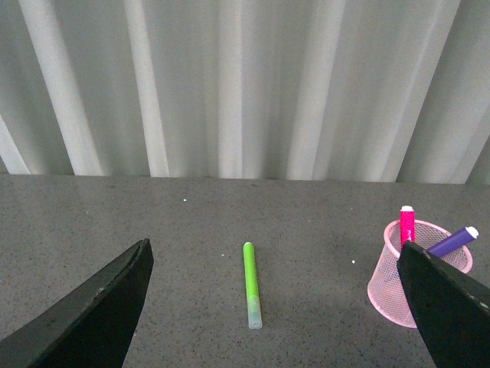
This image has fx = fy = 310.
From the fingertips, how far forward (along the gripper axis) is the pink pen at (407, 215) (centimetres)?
18.4 cm.

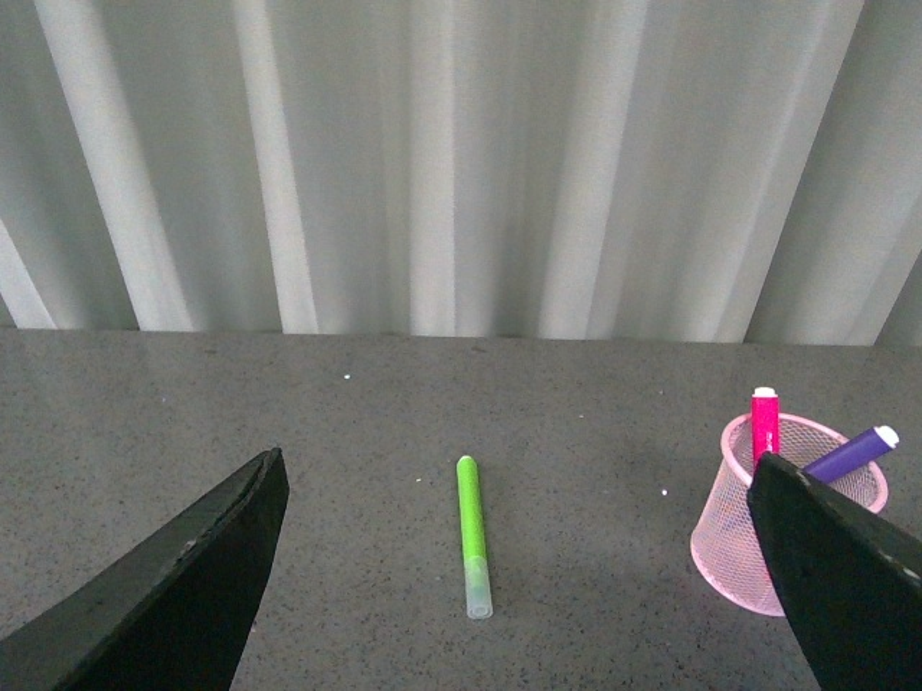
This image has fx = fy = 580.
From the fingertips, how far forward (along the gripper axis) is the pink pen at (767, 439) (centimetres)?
17.7 cm.

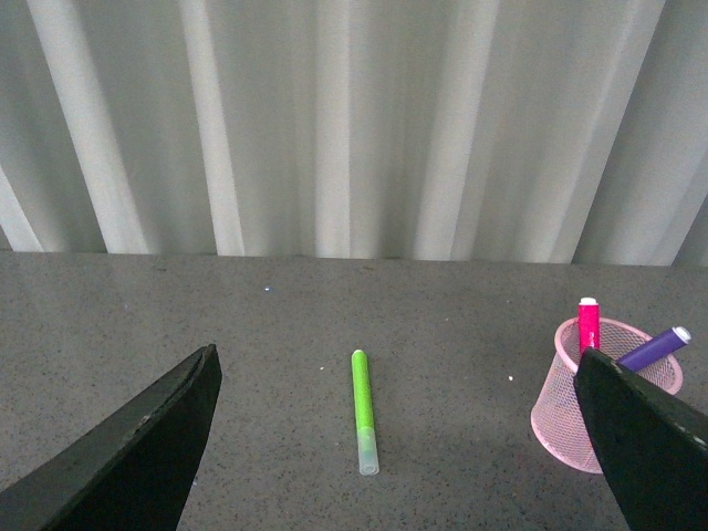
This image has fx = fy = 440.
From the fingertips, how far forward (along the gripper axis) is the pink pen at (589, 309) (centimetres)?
18.8 cm.

